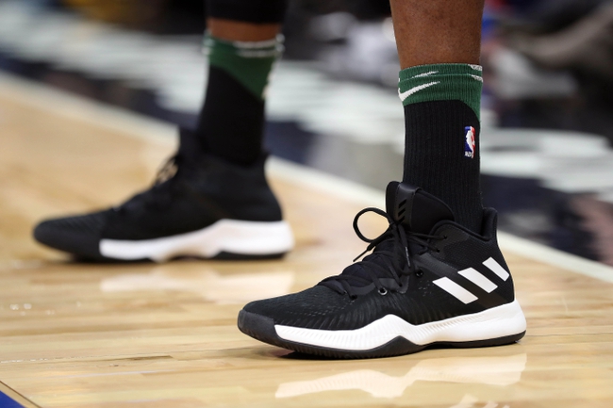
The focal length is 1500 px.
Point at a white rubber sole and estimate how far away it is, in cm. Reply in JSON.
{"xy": [412, 333], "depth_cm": 167.5}
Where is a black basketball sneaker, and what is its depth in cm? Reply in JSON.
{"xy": [400, 289], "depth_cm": 169.1}
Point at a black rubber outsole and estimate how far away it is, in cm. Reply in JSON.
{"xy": [385, 350], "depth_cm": 165.9}
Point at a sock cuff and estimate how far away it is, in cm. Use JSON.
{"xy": [442, 84], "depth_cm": 170.2}
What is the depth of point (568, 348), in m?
1.69
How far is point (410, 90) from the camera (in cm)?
172.3
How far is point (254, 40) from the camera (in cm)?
223.1
